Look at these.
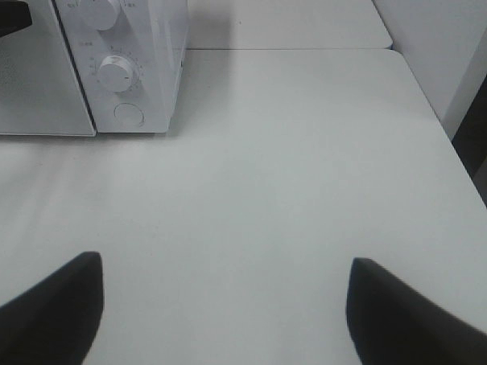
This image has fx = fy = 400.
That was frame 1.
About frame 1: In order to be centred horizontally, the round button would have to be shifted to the right.
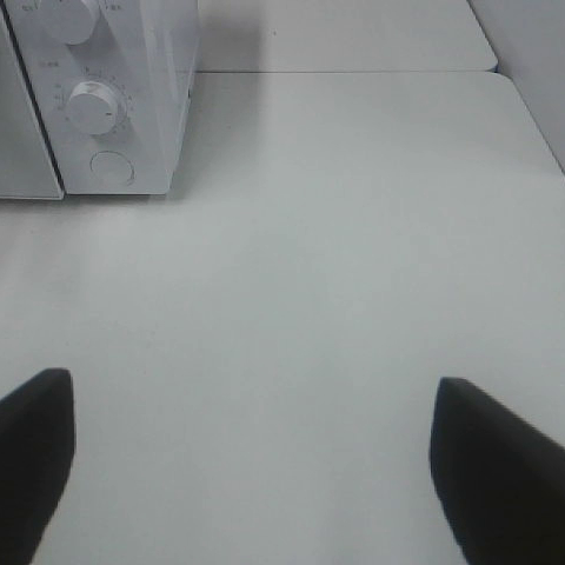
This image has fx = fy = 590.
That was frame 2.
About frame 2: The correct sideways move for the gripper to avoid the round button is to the right.
